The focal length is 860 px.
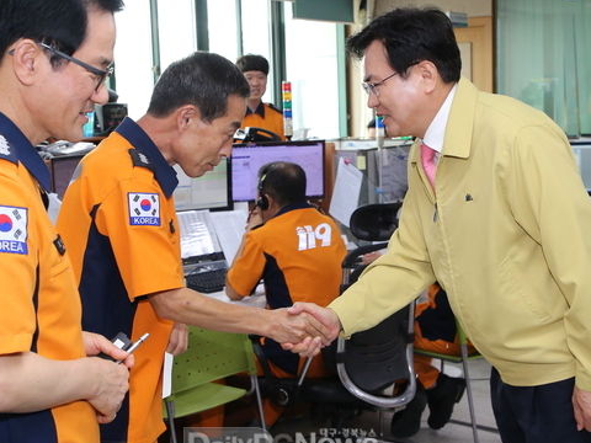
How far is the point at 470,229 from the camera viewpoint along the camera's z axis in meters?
1.83

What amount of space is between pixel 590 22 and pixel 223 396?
8.85 metres

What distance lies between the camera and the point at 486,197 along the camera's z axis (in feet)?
5.84

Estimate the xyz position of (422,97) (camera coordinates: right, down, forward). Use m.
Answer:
(0.28, -0.28, 1.92)

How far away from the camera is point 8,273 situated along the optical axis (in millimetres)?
1035

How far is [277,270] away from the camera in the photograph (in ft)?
10.6

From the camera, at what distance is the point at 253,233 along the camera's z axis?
3227 mm

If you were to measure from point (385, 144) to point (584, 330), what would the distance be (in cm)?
310

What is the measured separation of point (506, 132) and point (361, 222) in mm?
2083

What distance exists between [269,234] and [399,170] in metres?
1.55

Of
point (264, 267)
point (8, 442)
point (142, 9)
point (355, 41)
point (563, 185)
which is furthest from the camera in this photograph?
point (142, 9)

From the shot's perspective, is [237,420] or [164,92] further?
[237,420]

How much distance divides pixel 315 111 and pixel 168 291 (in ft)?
30.6

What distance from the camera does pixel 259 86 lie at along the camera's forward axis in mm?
5551

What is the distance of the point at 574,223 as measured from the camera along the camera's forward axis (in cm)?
168

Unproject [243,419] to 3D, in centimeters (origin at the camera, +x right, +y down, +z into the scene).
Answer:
(-23, 88, 385)

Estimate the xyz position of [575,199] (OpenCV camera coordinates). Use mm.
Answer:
(548, -42, 1697)

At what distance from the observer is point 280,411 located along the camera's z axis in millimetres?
3613

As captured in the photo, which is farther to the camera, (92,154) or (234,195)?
(234,195)

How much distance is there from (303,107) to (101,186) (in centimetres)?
904

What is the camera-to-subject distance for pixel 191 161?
76.4 inches

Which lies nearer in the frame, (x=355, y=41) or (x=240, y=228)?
(x=355, y=41)

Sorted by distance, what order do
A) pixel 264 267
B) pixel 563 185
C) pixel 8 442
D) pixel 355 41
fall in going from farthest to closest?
pixel 264 267, pixel 355 41, pixel 563 185, pixel 8 442
